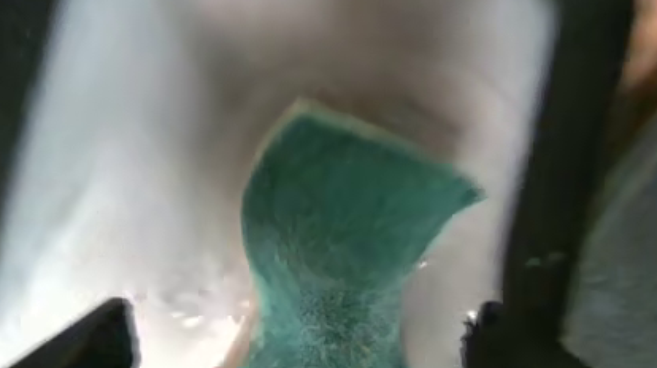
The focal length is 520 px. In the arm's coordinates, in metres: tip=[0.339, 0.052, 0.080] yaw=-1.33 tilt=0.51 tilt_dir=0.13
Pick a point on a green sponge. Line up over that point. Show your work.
Green sponge: pixel (351, 200)
Spot straight below the gripper: (288, 270)
Gap right in the picture ≈ 0.017 m
Gap up in the picture ≈ 0.020 m
Picture right, in the arm's axes = (cos(yaw), sin(yaw)) = (cos(-1.33), sin(-1.33)) = (0.238, -0.971)
Picture up, in the arm's axes = (-sin(yaw), cos(yaw)) = (0.971, 0.238)
Move = gap right × picture right + gap up × picture up = 0.017 × (0.238, -0.971) + 0.020 × (0.971, 0.238) = (0.023, -0.012) m
Goal = tip + move = (0.339, 0.052) + (0.023, -0.012) = (0.362, 0.040) m
Length of the move = √(0.023² + (-0.012)²) = 0.026 m
Lined up to begin with (within 0.02 m)? 0.026 ≥ 0.02, so no
